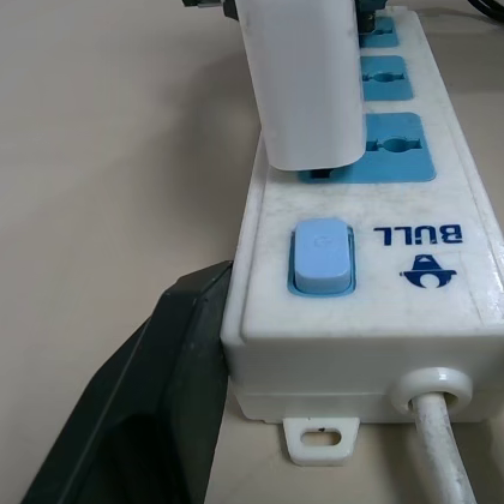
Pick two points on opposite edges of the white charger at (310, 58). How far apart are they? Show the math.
Actual size ≈ 2.2 cm
Edges: (248, 63), (358, 55)
Size in pixels = √((358 − 248)² + (63 − 55)²) = 110 px
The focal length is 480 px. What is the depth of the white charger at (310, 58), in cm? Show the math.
Distance from the camera = focal length × actual size ÷ size in pixels = 480 × 2.2 ÷ 110 = 9.6 cm
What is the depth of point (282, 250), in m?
0.097
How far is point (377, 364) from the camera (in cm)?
8.5
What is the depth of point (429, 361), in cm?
8.5
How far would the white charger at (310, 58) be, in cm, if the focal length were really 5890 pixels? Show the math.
Distance from the camera = focal length × actual size ÷ size in pixels = 5890 × 2.2 ÷ 110 = 117.8 cm
